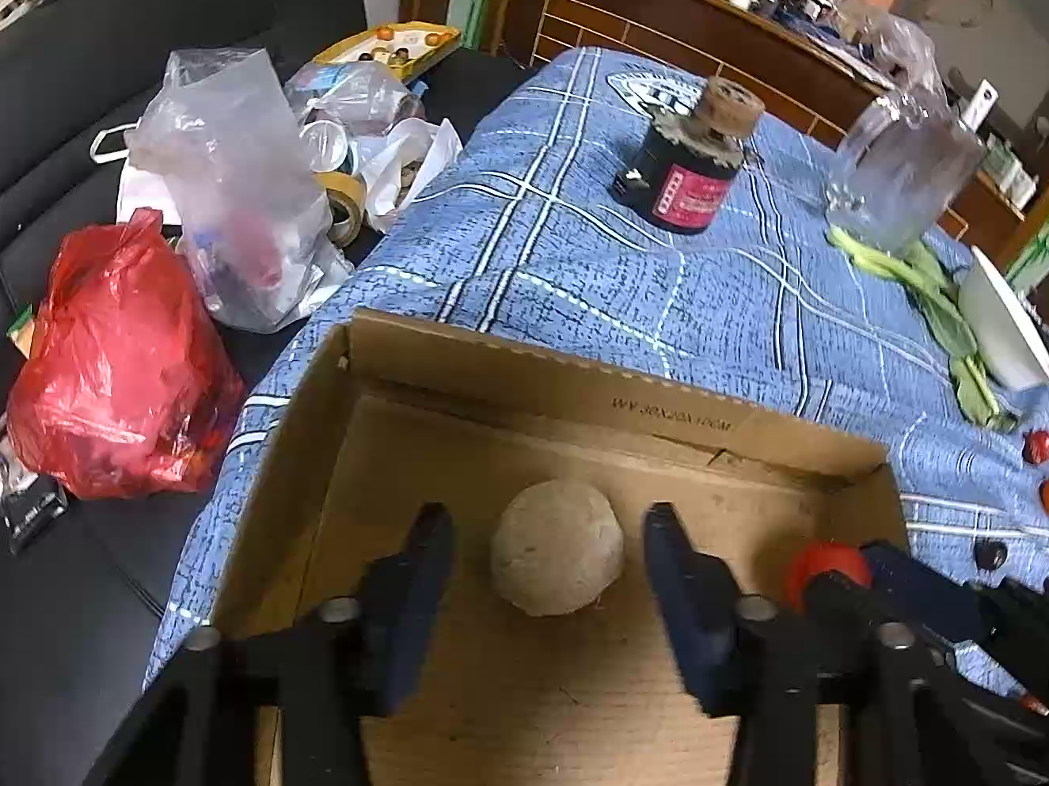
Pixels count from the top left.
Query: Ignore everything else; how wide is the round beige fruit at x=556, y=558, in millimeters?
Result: ~33 mm.
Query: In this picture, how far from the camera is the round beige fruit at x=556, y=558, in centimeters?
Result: ~10.9 cm.
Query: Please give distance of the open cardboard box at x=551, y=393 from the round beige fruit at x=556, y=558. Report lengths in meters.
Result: ~0.053 m.
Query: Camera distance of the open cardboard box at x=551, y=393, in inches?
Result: ~5.7 in.
